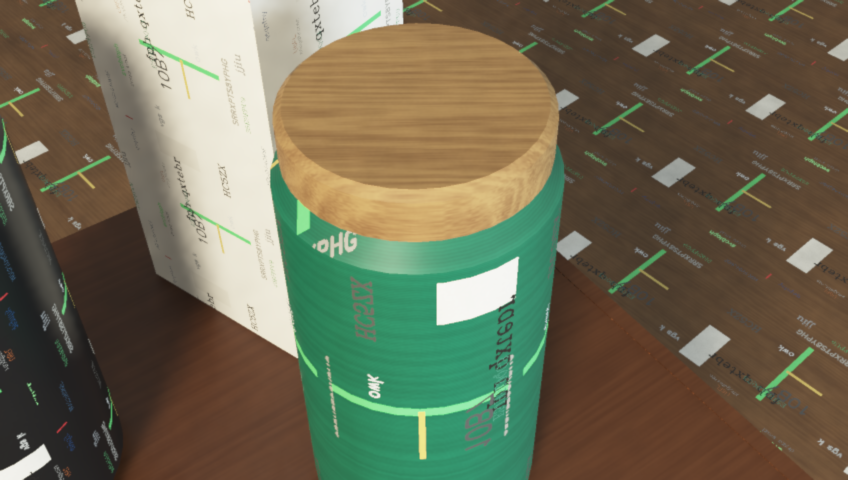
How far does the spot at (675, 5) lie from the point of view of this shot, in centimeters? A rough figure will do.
138 centimetres

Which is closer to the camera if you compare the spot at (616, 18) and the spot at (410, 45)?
the spot at (410, 45)

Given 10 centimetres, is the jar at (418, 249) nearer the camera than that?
no

